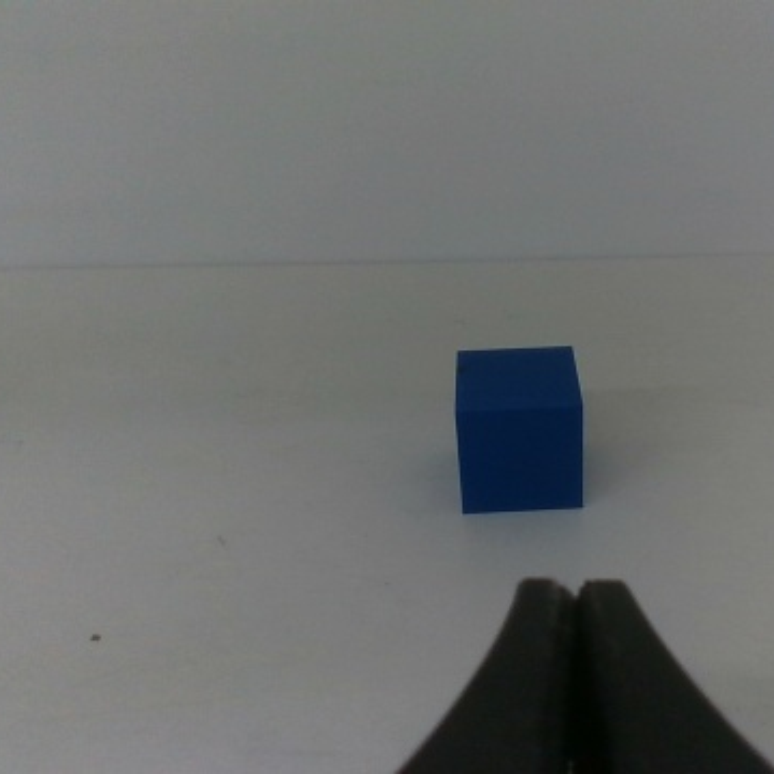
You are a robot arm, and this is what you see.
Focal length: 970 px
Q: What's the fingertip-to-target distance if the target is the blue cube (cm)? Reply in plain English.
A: 26.4 centimetres.
